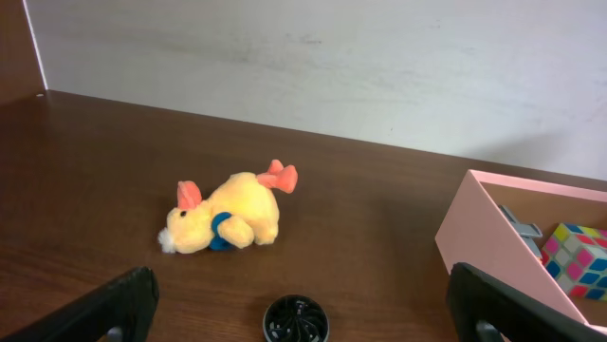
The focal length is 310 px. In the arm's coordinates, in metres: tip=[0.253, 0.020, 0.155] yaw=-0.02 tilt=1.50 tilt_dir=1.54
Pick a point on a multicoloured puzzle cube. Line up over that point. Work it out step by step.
Multicoloured puzzle cube: pixel (574, 251)
Going straight down, the gripper lands: below the picture
Error right in the picture ≈ 0.310 m
Error up in the picture ≈ 0.175 m
Picture right, in the arm's axes = (cos(yaw), sin(yaw)) = (cos(-0.02), sin(-0.02)) = (1.000, -0.020)
Picture up, in the arm's axes = (-sin(yaw), cos(yaw)) = (0.020, 1.000)
Move = error right * picture right + error up * picture up = 0.310 * (1.000, -0.020) + 0.175 * (0.020, 1.000) = (0.314, 0.169) m
New position = tip + move = (0.253, 0.020) + (0.314, 0.169) = (0.567, 0.189) m
Distance to move = sqrt(0.314^2 + 0.169^2) = 0.357 m
Lined up before moving (within 0.02 m)? 0.357 >= 0.02, so no
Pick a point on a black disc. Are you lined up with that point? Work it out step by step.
Black disc: pixel (296, 321)
Going straight down, the gripper lands: below the picture
Error right in the picture ≈ 0.013 m
Error up in the picture ≈ 0.078 m
Picture right, in the arm's axes = (cos(yaw), sin(yaw)) = (cos(-0.02), sin(-0.02)) = (1.000, -0.020)
Picture up, in the arm's axes = (-sin(yaw), cos(yaw)) = (0.020, 1.000)
Move = error right * picture right + error up * picture up = 0.013 * (1.000, -0.020) + 0.078 * (0.020, 1.000) = (0.015, 0.078) m
New position = tip + move = (0.253, 0.020) + (0.015, 0.078) = (0.268, 0.098) m
Distance to move = sqrt(0.015^2 + 0.078^2) = 0.079 m
Lined up (within 0.02 m)? 0.079 >= 0.02, so no
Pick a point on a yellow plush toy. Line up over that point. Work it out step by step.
Yellow plush toy: pixel (220, 222)
Going straight down, the gripper lands: below the picture
Error right in the picture ≈ -0.063 m
Error up in the picture ≈ 0.163 m
Picture right, in the arm's axes = (cos(yaw), sin(yaw)) = (cos(-0.02), sin(-0.02)) = (1.000, -0.020)
Picture up, in the arm's axes = (-sin(yaw), cos(yaw)) = (0.020, 1.000)
Move = error right * picture right + error up * picture up = -0.063 * (1.000, -0.020) + 0.163 * (0.020, 1.000) = (-0.060, 0.164) m
New position = tip + move = (0.253, 0.020) + (-0.060, 0.164) = (0.193, 0.184) m
Distance to move = sqrt((-0.060)^2 + 0.164^2) = 0.175 m
Lined up before moving (within 0.02 m)? 0.175 >= 0.02, so no
